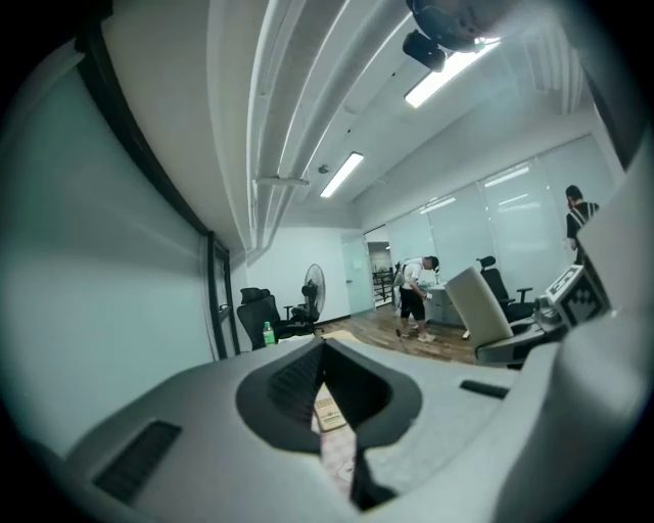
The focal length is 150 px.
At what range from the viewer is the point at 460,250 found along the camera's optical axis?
2.038 meters

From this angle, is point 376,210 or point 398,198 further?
point 376,210

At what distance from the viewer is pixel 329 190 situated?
2.608 meters

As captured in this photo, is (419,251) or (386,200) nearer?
(419,251)

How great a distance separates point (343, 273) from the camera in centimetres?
375.4

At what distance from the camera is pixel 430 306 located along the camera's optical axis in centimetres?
246.0

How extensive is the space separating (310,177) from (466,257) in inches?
123.81

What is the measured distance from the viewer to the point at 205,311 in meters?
1.116

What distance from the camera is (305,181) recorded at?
109.0 centimetres

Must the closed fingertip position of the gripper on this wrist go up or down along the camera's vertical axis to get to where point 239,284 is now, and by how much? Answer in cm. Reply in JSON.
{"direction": "down", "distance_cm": 27.8}

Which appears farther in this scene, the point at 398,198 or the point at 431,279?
the point at 398,198

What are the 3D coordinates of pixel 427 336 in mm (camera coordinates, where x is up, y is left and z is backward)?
(-1106, -1494, -1896)

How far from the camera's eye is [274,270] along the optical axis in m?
3.136

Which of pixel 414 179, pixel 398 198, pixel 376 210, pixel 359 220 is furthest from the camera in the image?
pixel 359 220

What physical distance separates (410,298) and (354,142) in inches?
100.21

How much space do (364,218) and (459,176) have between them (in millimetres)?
2402

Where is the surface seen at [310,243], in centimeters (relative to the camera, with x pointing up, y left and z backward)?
(41.8, 36.9, -353.6)

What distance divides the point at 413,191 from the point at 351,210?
1.815 meters

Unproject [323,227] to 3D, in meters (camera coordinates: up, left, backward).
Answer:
(0.848, 0.064, -3.733)

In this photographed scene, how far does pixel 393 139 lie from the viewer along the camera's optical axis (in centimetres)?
201.7

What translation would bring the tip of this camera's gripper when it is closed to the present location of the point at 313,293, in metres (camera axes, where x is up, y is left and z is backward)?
(-0.391, 0.185, -1.983)

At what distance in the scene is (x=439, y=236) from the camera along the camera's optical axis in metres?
2.326

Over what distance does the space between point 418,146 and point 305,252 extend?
3.141m

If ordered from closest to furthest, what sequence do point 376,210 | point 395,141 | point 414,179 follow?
point 395,141
point 414,179
point 376,210

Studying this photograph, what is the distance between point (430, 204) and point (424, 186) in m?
0.366

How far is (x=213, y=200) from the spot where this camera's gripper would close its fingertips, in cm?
108.3

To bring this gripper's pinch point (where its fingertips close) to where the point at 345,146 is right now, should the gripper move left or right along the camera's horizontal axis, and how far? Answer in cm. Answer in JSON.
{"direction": "right", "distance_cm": 31.5}
